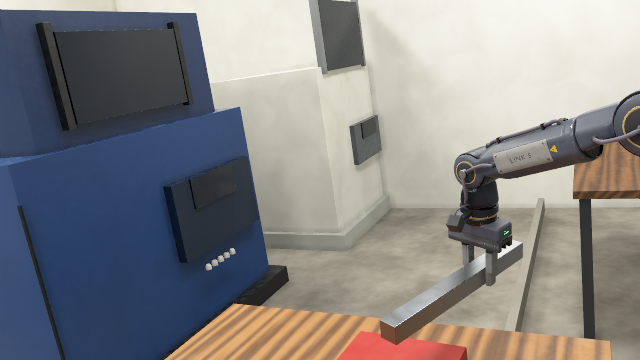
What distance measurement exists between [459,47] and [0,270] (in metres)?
3.790

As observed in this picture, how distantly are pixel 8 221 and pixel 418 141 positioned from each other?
3581mm

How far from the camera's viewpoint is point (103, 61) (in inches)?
100.47

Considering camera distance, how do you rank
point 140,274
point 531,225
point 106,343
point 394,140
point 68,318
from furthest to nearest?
point 394,140, point 531,225, point 140,274, point 106,343, point 68,318

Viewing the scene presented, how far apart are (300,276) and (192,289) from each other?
3.440 feet

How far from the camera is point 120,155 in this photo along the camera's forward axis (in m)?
2.603

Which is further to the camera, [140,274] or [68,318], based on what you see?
[140,274]

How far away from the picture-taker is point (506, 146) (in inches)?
34.20

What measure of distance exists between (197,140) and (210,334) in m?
1.884

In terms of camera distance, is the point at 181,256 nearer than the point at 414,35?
Yes

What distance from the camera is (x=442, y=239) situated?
4.207 metres

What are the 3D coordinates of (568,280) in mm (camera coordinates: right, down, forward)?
(1543, 624, 3228)

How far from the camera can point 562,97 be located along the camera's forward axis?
4.292 m

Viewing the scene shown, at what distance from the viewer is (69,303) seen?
2.326m

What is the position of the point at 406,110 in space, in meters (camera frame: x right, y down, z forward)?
(0.815, -0.655, 4.901)

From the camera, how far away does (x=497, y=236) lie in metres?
0.939

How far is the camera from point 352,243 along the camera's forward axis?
14.340 feet

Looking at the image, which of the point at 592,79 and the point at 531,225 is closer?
the point at 531,225

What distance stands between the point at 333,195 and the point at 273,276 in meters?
0.904

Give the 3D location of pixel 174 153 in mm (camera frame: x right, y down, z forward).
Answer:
(-824, -150, 2944)

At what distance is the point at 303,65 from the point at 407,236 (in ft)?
6.734

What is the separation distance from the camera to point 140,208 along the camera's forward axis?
2709 mm

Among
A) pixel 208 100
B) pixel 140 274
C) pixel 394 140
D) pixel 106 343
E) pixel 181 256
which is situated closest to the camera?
pixel 106 343
